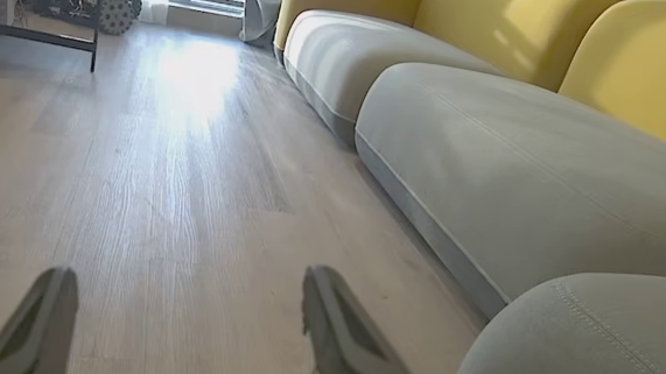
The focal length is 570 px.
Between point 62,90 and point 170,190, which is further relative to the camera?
point 62,90

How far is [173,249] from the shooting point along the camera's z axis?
3.609 feet

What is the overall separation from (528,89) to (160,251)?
3.530 ft

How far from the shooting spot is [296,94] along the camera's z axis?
2.53 meters

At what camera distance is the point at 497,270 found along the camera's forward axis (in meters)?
1.11

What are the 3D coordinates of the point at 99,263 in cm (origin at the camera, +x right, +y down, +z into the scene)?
(-42.4, 14.1, 98.6)

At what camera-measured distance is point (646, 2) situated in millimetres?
1750

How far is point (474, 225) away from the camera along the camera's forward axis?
1176mm

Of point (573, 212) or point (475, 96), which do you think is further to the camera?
point (475, 96)

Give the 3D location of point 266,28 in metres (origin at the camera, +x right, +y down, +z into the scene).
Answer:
(-0.401, -0.943, 3.445)

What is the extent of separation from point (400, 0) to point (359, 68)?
1.12 m

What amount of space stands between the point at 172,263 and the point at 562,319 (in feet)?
2.26

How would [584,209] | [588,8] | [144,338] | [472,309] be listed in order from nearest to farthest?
[144,338], [584,209], [472,309], [588,8]

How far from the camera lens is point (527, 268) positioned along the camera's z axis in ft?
3.40

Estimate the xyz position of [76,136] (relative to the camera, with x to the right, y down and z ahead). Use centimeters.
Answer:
(-71.1, -14.5, 150.3)

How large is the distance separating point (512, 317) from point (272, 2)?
3073 mm

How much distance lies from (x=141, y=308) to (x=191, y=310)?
8.6cm

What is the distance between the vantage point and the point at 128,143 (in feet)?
5.10

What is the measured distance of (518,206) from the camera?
107.4 centimetres

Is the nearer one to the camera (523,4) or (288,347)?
(288,347)

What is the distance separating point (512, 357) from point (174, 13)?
10.842 ft

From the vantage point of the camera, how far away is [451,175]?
1.27 meters

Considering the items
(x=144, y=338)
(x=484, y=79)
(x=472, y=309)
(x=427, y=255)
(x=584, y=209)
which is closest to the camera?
(x=144, y=338)
